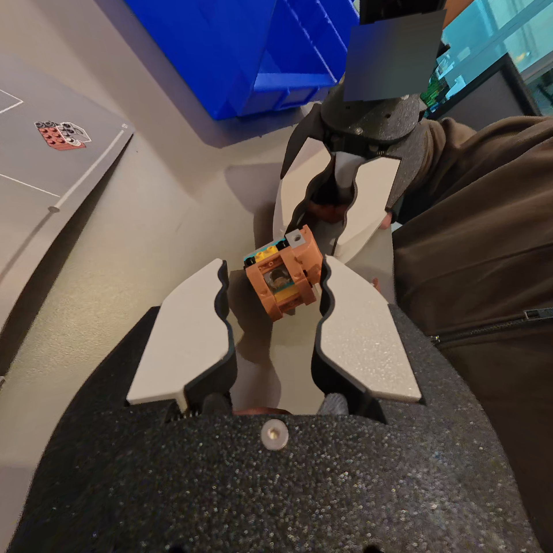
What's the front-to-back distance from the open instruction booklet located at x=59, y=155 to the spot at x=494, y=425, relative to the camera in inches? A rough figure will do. 4
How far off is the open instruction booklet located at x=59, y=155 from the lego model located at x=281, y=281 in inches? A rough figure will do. 5
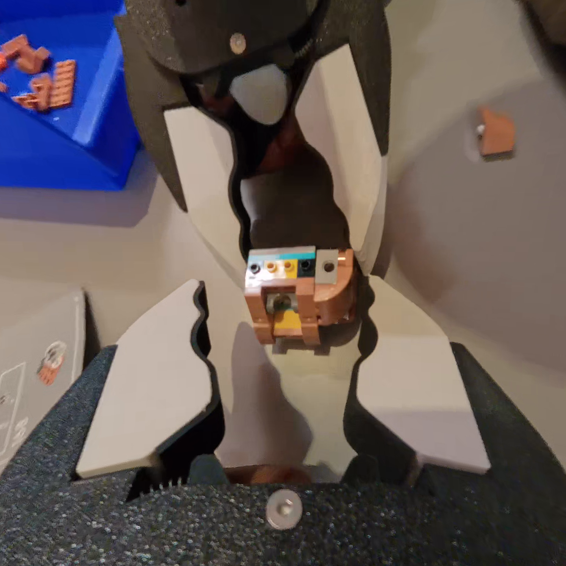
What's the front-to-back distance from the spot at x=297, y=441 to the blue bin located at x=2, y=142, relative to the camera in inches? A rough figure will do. 1
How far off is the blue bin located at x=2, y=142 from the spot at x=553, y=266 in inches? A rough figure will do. 12
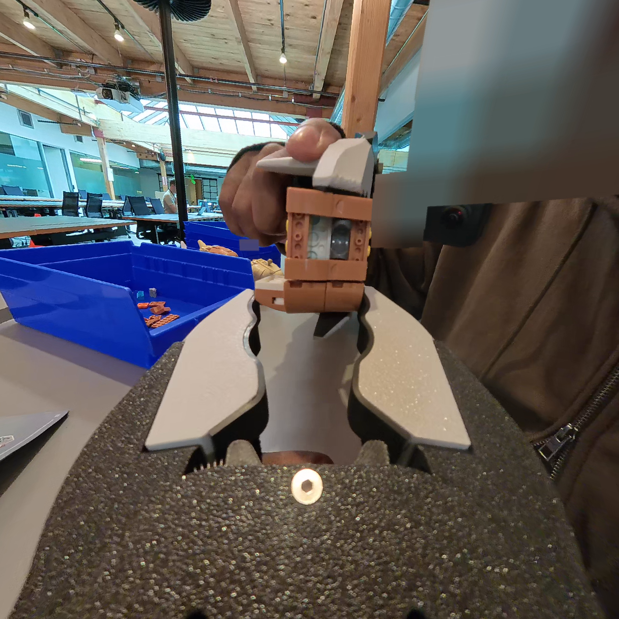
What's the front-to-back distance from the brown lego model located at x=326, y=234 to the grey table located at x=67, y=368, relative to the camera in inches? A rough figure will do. 7
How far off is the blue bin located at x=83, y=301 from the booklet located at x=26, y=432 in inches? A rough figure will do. 5
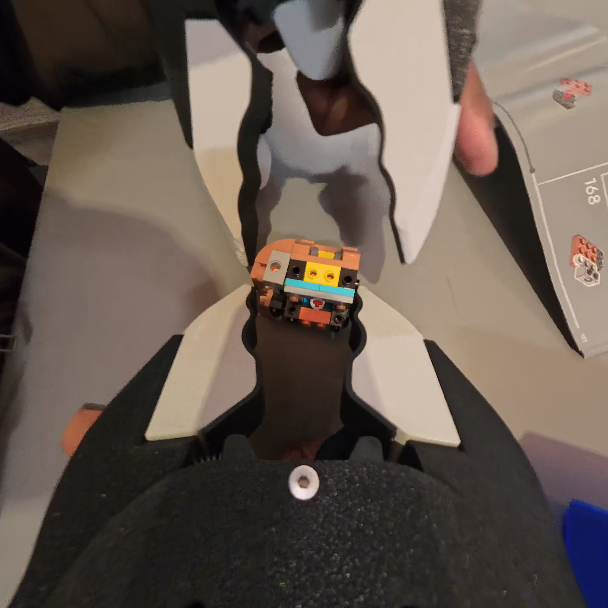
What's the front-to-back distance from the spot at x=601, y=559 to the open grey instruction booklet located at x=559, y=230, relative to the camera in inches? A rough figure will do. 2
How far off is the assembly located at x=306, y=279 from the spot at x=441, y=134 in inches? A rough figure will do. 3
